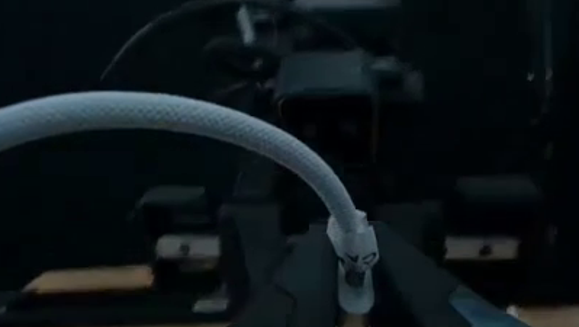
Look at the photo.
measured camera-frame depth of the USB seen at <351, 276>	3.5 in
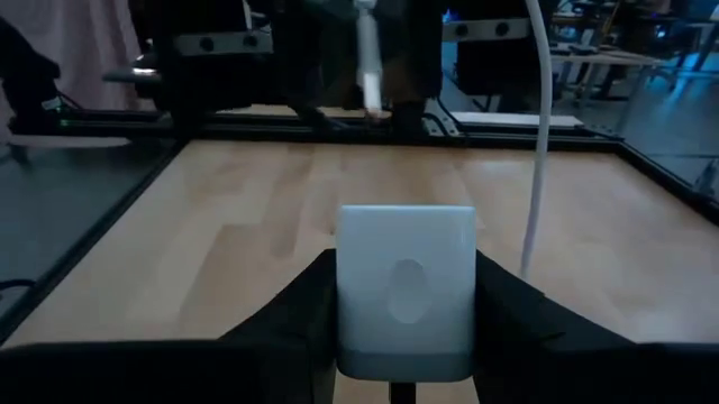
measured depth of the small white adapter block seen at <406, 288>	3.2 in
